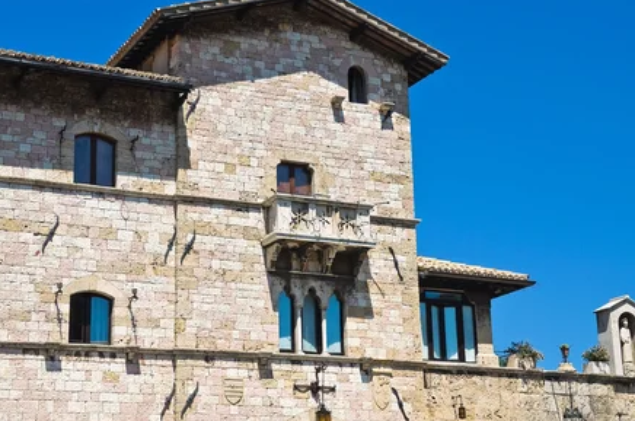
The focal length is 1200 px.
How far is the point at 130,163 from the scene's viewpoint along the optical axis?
27.5 metres

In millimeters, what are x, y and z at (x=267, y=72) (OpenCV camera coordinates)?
(-1249, -3439, 29743)

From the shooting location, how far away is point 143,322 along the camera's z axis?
26.5 m

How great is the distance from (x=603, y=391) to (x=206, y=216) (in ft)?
39.3

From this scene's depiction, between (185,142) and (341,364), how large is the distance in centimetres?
642

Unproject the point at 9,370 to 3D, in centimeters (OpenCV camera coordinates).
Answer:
(-637, 331, 2497)

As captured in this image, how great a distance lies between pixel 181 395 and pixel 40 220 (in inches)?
193

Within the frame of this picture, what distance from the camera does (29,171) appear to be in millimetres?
26351

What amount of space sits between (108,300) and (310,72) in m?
8.07

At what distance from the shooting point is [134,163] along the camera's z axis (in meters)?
27.5

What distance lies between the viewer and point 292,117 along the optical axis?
2970 centimetres

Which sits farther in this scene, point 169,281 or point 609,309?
point 609,309

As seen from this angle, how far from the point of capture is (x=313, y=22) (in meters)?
30.9

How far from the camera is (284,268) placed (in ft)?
93.1

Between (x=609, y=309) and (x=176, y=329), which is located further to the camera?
(x=609, y=309)

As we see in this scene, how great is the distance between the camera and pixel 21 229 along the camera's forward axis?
25.9m

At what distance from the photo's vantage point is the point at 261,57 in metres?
29.8

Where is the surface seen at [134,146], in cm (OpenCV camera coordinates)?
(-420, -147, 2760)

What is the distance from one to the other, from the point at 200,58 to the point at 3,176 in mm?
5728

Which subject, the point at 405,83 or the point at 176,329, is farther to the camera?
the point at 405,83

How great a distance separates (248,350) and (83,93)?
694 cm
